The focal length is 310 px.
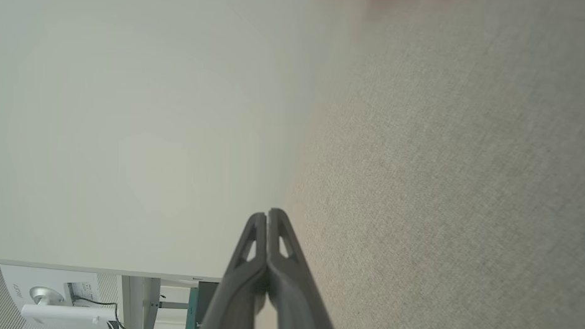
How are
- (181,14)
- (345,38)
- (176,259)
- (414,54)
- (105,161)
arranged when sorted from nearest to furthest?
1. (414,54)
2. (345,38)
3. (181,14)
4. (105,161)
5. (176,259)

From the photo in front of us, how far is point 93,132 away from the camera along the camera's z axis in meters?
0.729

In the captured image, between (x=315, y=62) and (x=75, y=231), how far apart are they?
0.827 meters

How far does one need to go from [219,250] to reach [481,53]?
3.053 ft

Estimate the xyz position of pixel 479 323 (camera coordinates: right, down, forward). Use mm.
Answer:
(92, 79, 151)

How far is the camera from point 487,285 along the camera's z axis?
0.150m

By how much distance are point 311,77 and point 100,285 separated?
4.091 feet

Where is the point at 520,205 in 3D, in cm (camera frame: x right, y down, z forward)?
(10.1, 1.8, 14.3)

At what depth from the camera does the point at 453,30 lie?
0.196 metres

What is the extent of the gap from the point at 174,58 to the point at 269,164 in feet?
1.163

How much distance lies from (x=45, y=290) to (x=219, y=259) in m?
0.898

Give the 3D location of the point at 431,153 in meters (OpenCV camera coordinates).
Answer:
(0.083, -0.006, 0.194)

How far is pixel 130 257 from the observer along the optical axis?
3.020 ft

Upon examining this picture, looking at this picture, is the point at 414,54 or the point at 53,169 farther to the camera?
the point at 53,169

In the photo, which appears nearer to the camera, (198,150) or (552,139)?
(552,139)

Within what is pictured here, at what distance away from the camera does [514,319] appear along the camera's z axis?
5.40 inches

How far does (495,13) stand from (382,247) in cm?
15.0

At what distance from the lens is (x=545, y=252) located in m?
0.131

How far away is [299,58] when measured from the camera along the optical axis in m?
0.743

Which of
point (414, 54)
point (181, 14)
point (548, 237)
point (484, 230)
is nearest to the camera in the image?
point (548, 237)

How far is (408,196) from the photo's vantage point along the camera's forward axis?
0.673 ft

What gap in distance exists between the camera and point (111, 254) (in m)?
0.902
